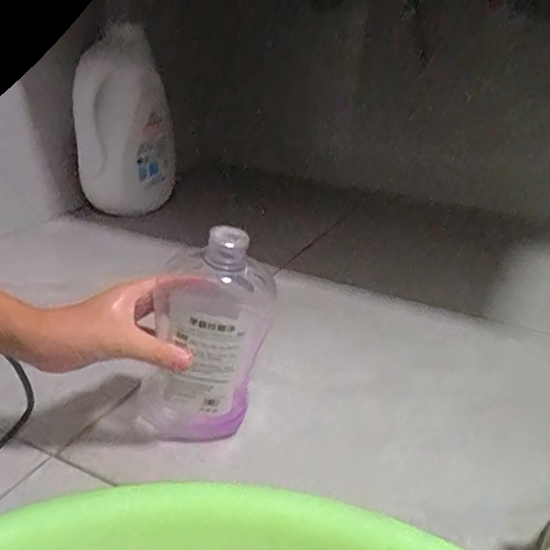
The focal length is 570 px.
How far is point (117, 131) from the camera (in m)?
0.831
